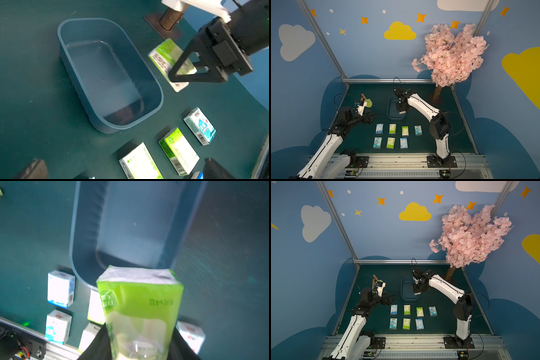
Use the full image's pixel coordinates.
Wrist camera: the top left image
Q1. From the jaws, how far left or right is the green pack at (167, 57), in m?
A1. right 0.06 m

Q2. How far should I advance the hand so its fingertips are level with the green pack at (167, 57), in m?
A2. 0.15 m

